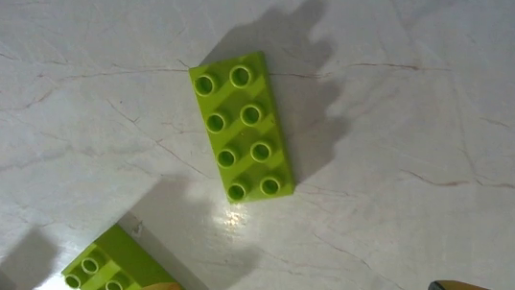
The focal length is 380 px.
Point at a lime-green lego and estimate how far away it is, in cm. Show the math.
Pixel: (236, 101)
Opposite edges: (225, 60), (259, 198)
Span in pixels = sqrt((259 - 225)**2 + (198 - 60)**2) = 142 px
Real span ~ 6.1 cm
Depth = focal length * real span / span in pixels = 380 * 6.1 / 142 = 16.3 cm
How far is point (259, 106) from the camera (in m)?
0.155
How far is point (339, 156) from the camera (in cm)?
17.0
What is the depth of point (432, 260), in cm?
18.0
